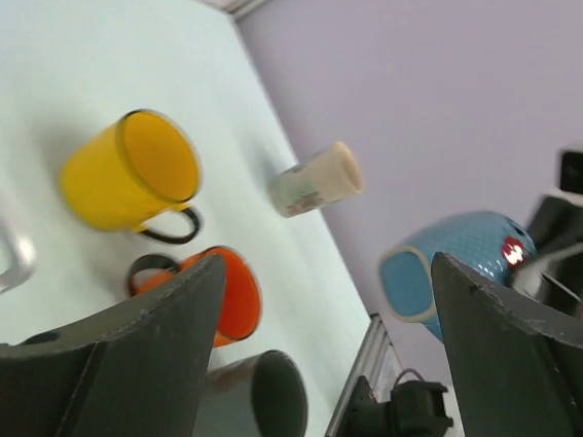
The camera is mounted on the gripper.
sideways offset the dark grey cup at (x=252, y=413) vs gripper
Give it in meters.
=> 0.064 meters to the left
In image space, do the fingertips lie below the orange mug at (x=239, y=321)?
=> No
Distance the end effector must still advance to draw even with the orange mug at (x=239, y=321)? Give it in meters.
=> About 0.085 meters
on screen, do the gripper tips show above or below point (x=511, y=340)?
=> Above
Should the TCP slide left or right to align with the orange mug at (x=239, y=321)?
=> Left
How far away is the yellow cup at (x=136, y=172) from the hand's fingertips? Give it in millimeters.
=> About 237 millimeters
